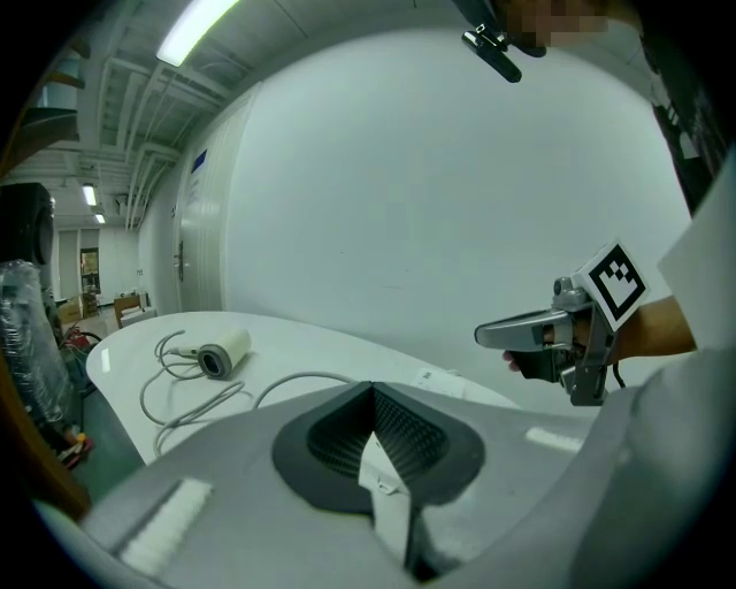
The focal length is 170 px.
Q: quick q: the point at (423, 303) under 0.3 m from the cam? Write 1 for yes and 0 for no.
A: 0
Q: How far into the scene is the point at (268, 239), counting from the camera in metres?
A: Depth: 0.589 m.
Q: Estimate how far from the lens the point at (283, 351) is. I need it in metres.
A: Depth: 0.385 m.
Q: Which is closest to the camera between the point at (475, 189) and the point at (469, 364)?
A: The closer one is the point at (475, 189).
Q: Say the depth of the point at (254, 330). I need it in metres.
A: Close to 0.469 m.
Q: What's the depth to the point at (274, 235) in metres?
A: It's 0.577 m away.
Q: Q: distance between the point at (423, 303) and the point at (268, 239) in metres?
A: Close to 0.595 m.
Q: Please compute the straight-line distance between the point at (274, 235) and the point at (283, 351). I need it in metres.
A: I'd say 0.433 m.
